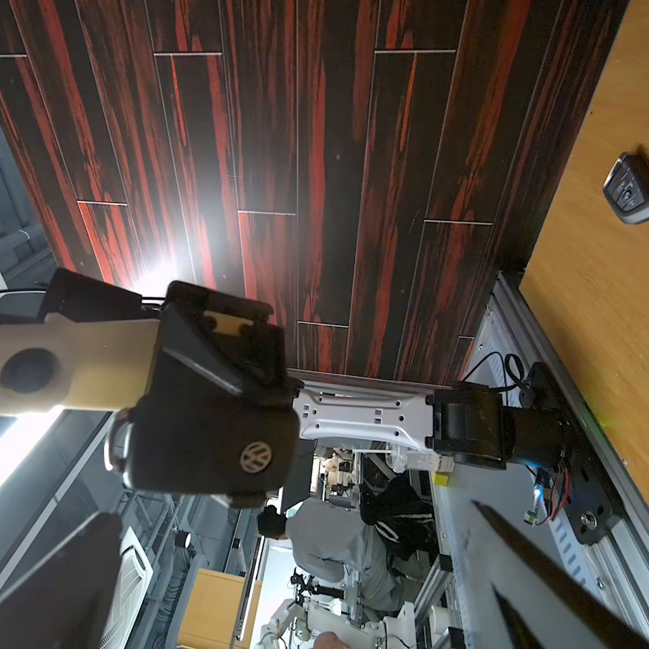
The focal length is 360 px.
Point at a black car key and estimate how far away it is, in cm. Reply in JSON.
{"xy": [632, 194], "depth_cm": 34.1}
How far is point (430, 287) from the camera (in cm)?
68.4
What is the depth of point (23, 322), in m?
0.15
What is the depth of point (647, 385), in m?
0.32
